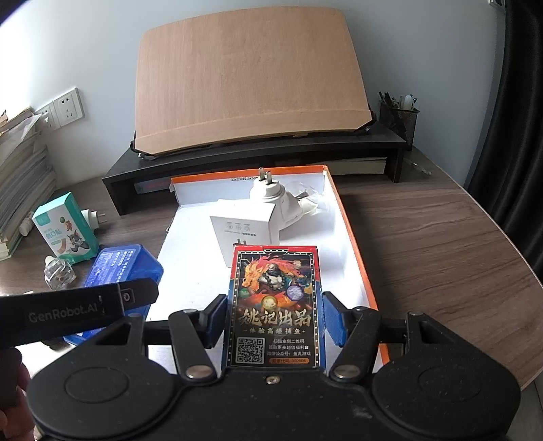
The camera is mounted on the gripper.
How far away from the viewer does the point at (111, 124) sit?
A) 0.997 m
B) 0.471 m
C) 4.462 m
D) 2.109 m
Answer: B
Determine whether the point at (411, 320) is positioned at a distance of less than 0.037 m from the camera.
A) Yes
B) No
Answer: B
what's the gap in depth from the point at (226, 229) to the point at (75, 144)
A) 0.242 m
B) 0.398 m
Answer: A
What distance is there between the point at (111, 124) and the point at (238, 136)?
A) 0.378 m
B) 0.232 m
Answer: A
